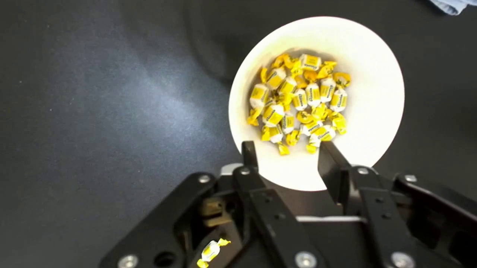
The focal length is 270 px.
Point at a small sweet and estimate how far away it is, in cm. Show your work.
Position in the image: (340, 95)
Endpoints: (335, 111), (343, 89)
Size in pixels = √((343 − 335)² + (111 − 89)²) = 23 px
Physical size ≈ 2.6 cm
Depth = focal length × physical size / size in pixels = 270 × 2.6 / 23 = 30.5 cm
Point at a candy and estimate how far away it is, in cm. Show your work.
Position in the image: (328, 84)
Endpoints: (328, 76), (328, 101)
Size in pixels = 101 − 76 = 25 px
Physical size ≈ 2.7 cm
Depth = focal length × physical size / size in pixels = 270 × 2.7 / 25 = 29.2 cm
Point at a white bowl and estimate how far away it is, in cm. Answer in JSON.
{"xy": [341, 41], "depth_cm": 25.6}
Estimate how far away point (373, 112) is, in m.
0.28
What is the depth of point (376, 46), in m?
0.24
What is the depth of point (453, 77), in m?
0.33
